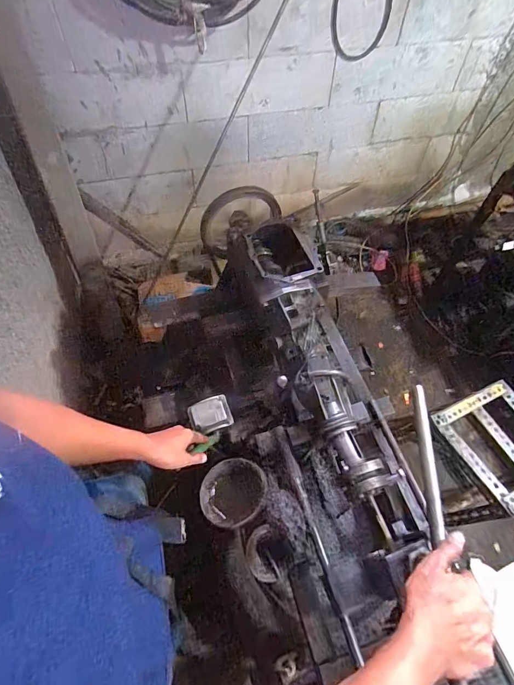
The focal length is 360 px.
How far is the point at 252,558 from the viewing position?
67.1 centimetres

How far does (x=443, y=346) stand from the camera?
1639 mm

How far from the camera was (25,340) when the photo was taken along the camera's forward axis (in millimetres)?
1148

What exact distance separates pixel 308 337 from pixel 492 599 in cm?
110.0

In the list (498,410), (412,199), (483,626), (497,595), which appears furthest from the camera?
(412,199)

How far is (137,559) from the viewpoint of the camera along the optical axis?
445 millimetres

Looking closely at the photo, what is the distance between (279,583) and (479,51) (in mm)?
1974

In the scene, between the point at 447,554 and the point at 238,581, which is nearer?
the point at 447,554

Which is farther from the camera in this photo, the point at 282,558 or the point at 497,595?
the point at 497,595

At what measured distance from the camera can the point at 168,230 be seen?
1786mm

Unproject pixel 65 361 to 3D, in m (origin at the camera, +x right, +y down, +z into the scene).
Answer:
(-0.779, 0.072, 1.500)

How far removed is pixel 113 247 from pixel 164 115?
2.319ft

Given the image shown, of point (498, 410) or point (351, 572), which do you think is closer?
point (351, 572)

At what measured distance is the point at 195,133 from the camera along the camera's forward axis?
1.38 m

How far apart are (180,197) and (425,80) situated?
1.15 m

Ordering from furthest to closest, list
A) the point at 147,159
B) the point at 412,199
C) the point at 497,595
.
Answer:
the point at 412,199 → the point at 147,159 → the point at 497,595

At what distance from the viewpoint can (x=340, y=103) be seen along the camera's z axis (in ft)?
4.77

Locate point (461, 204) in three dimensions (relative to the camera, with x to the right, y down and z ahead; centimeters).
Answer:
(116.4, -79.1, 201.4)

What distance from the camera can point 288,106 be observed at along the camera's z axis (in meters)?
1.42

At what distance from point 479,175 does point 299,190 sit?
99.9 cm

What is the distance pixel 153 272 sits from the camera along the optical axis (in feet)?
6.32

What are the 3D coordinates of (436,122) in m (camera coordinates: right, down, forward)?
(0.834, -1.028, 1.628)

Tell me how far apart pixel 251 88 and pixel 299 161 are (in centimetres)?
39.5
